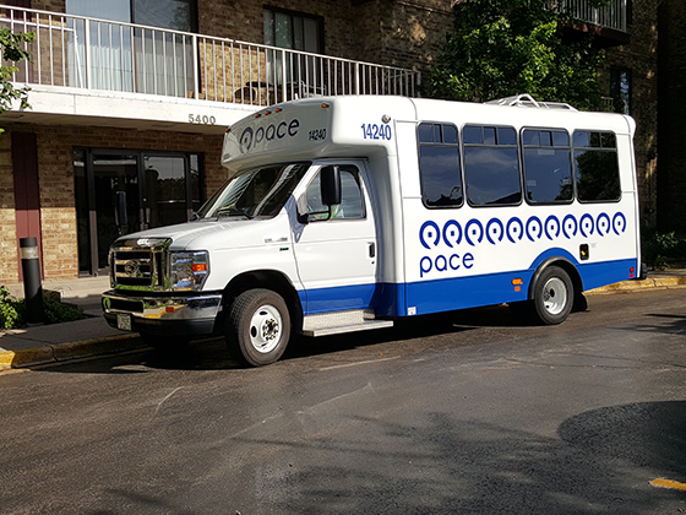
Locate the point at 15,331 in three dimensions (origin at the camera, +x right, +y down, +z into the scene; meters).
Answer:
(-4.14, 0.94, 10.40)

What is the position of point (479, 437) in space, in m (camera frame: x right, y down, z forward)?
(0.92, 1.21, 5.27)

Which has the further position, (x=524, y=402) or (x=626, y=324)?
(x=626, y=324)

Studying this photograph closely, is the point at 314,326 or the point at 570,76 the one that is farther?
the point at 570,76

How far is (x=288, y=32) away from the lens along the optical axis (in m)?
18.9

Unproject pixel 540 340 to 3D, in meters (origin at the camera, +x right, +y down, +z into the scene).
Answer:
(2.30, 0.96, 9.09)

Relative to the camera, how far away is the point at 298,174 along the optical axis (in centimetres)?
878

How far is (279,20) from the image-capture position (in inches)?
737

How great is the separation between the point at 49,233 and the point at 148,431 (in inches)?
423

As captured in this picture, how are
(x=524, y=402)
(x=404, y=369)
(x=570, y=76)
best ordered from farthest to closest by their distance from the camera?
1. (x=570, y=76)
2. (x=404, y=369)
3. (x=524, y=402)

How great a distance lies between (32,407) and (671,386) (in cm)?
538

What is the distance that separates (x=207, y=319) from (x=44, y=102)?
7485 millimetres

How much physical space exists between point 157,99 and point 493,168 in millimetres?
7493

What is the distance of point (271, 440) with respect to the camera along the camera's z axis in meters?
5.47

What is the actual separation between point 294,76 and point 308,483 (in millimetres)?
15283

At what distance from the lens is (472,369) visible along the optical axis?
7.51 m

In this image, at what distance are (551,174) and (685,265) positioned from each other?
32.0 ft

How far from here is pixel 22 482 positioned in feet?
16.1

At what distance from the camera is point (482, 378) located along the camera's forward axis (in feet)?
23.3

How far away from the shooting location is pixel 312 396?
22.1ft

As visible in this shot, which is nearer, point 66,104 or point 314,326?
point 314,326

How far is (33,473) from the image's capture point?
506 centimetres

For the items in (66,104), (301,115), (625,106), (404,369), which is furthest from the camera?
(625,106)
